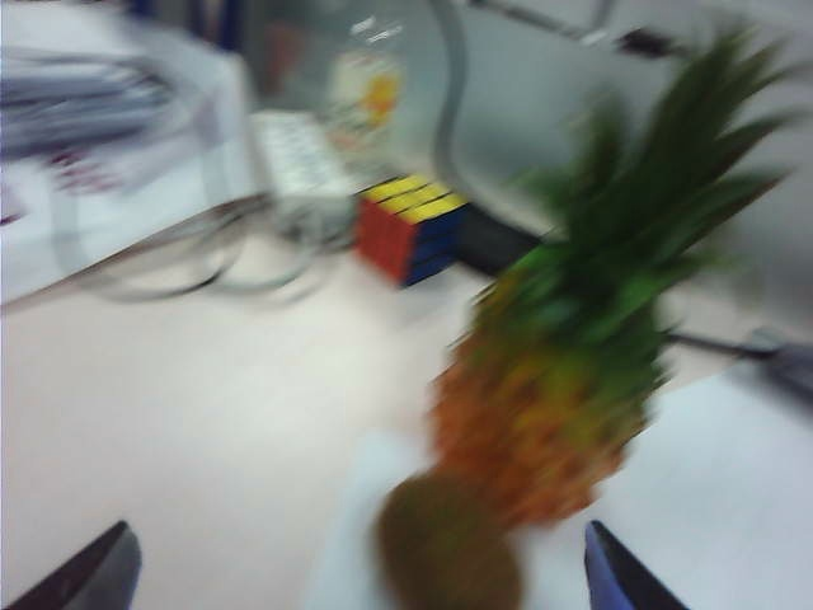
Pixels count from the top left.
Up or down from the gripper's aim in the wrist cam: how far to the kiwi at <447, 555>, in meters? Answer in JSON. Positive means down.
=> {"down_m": 0.110}
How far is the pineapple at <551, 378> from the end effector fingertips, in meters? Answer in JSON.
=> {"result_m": 0.150}
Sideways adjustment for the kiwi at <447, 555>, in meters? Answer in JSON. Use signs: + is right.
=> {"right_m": 0.020}
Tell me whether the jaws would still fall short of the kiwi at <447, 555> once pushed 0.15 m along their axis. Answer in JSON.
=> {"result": false}
